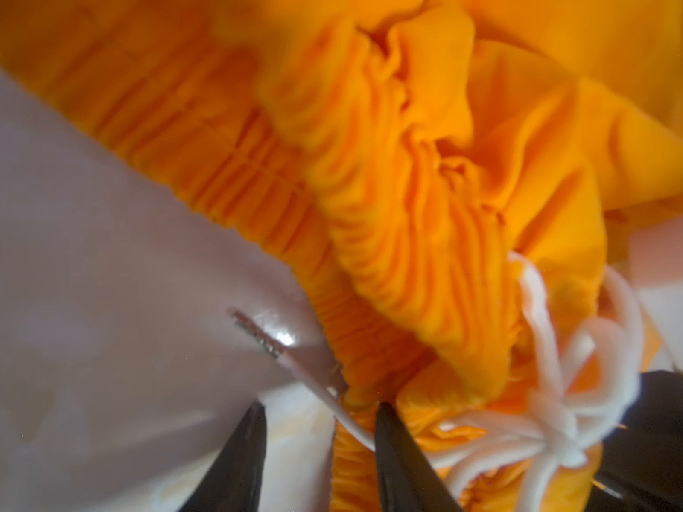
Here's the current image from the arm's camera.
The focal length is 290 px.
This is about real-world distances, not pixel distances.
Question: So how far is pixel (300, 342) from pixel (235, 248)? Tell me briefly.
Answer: Around 3.7 cm, point to point.

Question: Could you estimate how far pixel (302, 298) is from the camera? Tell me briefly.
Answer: About 9.0 cm.

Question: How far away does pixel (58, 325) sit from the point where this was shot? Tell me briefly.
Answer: 5.9 cm.

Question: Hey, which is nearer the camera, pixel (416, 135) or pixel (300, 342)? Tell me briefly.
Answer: The nearer one is pixel (416, 135).

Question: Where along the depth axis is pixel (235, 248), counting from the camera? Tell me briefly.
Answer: Around 7.6 cm.

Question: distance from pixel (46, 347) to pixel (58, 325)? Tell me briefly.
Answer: Estimated: 0.5 cm.

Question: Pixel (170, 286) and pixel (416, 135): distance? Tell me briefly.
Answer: Around 7.0 cm, point to point.

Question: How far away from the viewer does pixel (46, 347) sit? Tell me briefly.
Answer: Somewhere near 5.9 cm.

